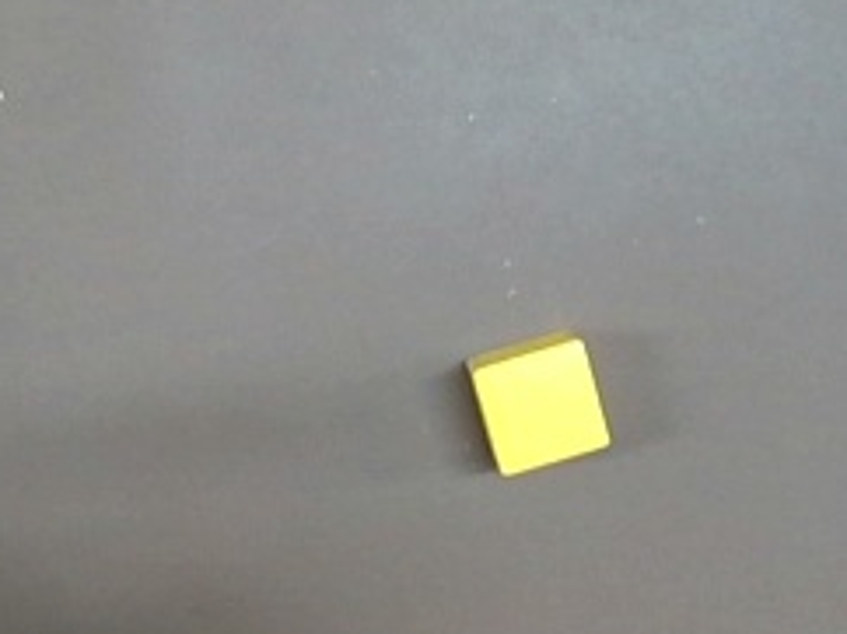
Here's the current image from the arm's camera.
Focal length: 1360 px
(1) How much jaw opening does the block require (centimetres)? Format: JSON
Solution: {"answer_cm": 5.2}
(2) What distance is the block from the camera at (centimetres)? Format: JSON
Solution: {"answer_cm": 59.5}
